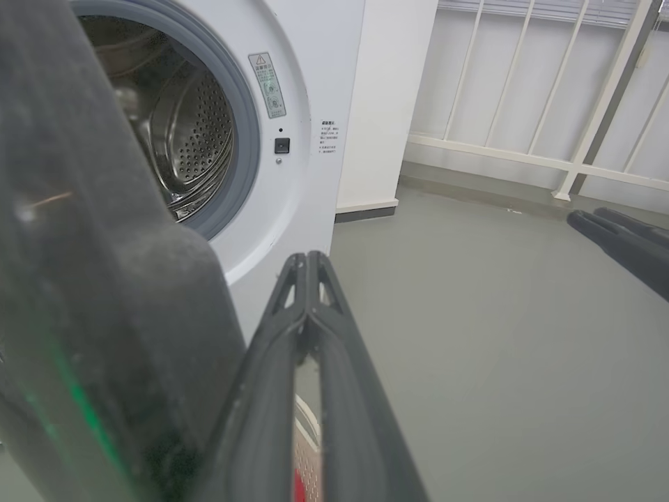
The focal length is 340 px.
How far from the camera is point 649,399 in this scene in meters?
0.793

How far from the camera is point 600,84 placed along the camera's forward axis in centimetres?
152.4

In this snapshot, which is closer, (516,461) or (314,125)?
(314,125)

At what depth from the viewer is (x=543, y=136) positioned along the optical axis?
1.719m

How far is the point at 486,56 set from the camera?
5.384ft

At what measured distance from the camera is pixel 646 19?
1372 millimetres

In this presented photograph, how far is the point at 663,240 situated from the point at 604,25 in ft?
5.831

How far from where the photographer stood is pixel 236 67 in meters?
0.411

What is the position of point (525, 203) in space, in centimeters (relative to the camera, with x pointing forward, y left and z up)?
(173.7, -93.8, 23.4)

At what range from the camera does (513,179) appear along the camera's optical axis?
188.3 centimetres

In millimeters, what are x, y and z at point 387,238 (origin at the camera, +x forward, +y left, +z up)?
(1305, -196, 46)

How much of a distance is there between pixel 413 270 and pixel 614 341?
564mm

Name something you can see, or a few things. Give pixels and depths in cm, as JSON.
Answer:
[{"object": "white railing", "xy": [569, 165], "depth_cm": 171.9}]

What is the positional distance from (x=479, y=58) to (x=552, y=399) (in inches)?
61.06

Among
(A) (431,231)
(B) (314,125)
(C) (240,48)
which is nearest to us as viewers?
(C) (240,48)

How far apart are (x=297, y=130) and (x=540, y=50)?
63.90 inches

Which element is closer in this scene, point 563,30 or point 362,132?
point 362,132

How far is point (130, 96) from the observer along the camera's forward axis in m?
0.676
